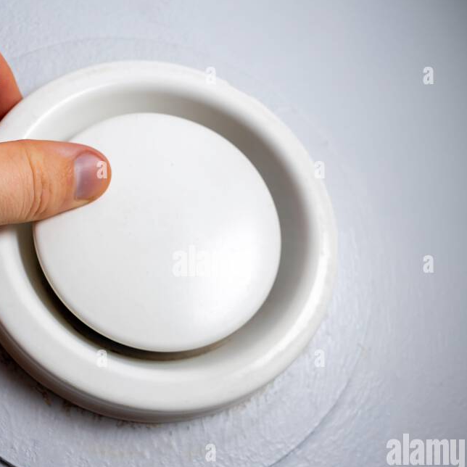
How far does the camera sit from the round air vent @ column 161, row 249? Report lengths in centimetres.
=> About 29.0 cm.
